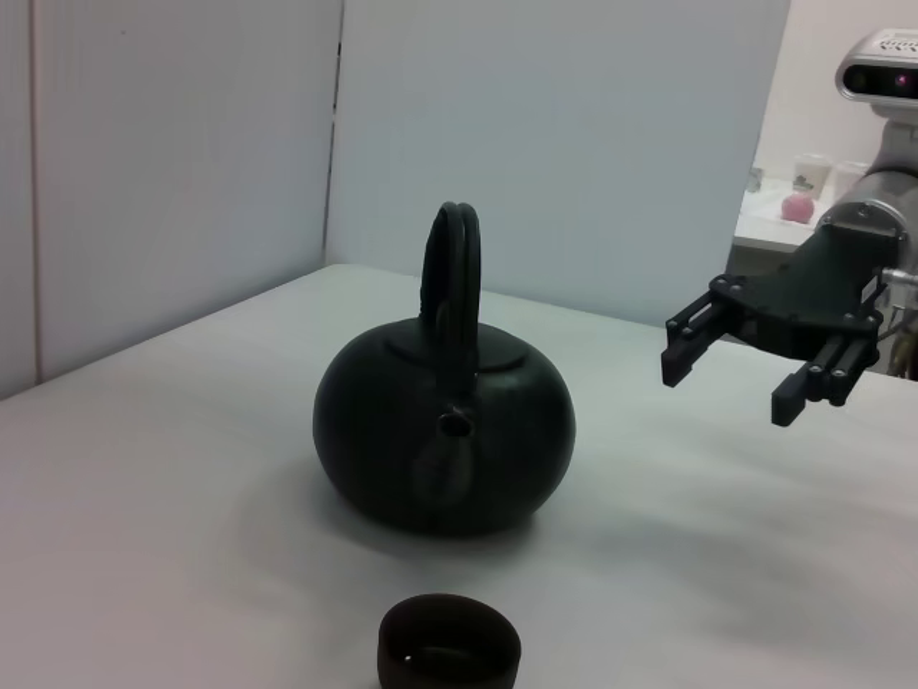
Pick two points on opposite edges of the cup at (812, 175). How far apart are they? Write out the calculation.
True size ≈ 8.6 cm
Edge pixels: (794, 168), (826, 180)
Size in the image = sqrt((826 - 794)^2 + (180 - 168)^2) = 34 px
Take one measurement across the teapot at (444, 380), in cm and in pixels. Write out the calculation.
True size ≈ 11.9 cm
Edge pixels: (373, 329), (567, 467)
Size in the image = sqrt((567 - 373)^2 + (467 - 329)^2) = 238 px
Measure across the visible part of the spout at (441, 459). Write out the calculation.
True size ≈ 2.4 cm
Edge pixels: (418, 459), (472, 461)
Size in the image = sqrt((472 - 418)^2 + (461 - 459)^2) = 54 px
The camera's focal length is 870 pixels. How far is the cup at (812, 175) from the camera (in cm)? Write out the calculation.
Distance = focal length * true size / size in the image = 870 * 8.6 / 34 = 220.1 cm
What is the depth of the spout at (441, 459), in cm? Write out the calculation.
Distance = focal length * true size / size in the image = 870 * 2.4 / 54 = 38.7 cm
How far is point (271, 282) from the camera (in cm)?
80.7
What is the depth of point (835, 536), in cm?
48.1
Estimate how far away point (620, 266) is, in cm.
83.6
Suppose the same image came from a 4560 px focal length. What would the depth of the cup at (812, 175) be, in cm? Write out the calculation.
Distance = focal length * true size / size in the image = 4560 * 8.6 / 34 = 1153.4 cm
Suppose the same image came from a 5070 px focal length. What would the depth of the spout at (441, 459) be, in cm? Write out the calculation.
Distance = focal length * true size / size in the image = 5070 * 2.4 / 54 = 225.3 cm
